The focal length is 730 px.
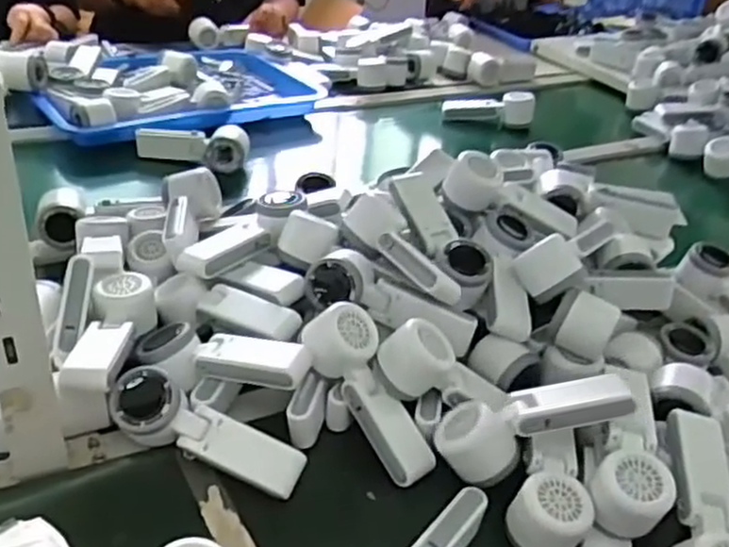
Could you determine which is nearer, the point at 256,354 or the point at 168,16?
the point at 256,354

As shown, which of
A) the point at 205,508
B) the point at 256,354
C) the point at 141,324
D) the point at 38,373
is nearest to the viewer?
the point at 38,373

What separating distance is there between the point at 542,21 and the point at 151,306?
192.5 cm

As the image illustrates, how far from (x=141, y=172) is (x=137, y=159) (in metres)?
0.02

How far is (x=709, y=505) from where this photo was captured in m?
0.58

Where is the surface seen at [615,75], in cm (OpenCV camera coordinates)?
(54.2, -42.6, 163.0)

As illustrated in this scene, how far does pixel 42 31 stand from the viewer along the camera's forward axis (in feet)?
4.40

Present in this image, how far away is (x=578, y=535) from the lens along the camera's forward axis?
1.842 feet

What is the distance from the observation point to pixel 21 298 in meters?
0.49

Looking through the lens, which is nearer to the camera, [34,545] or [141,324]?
[34,545]

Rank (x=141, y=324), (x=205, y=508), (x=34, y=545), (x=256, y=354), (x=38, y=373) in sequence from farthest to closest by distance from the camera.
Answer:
(x=141, y=324), (x=256, y=354), (x=205, y=508), (x=38, y=373), (x=34, y=545)

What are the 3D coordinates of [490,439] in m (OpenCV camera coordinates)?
(0.105, 0.139, 0.611)

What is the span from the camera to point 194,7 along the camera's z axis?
1656 millimetres

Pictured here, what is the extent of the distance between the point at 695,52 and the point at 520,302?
43.45 inches

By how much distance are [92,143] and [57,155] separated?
0.236ft

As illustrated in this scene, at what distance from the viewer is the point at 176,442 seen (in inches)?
23.56

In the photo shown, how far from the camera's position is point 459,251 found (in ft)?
2.43

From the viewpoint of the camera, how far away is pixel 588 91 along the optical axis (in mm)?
1700

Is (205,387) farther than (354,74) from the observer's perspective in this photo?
No

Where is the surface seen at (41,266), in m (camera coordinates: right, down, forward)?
(-0.387, -0.008, 0.864)

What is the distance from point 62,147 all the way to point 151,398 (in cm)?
65.2

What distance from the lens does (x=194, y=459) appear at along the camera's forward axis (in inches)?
24.07

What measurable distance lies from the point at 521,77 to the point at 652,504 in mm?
1161
